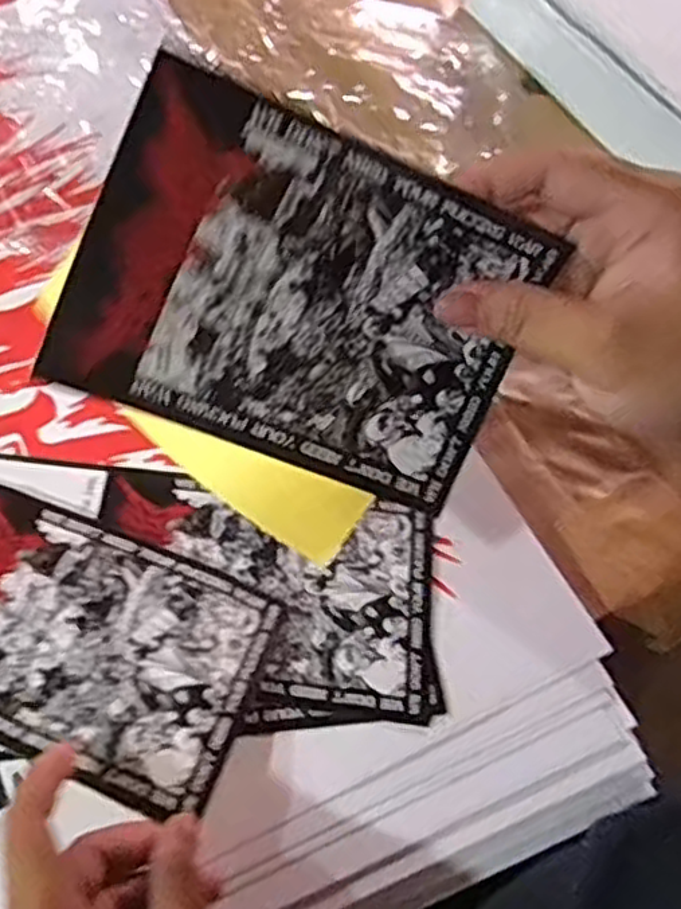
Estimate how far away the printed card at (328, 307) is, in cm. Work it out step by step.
Edge pixels: (92, 208), (499, 389)
Real size: about 14.0 cm
Size in the image = sqrt((499 - 92)^2 + (389 - 208)^2) = 445 px
Focal length: about 850 px
Depth = focal length * real size / size in the image = 850 * 14.0 / 445 = 26.7 cm
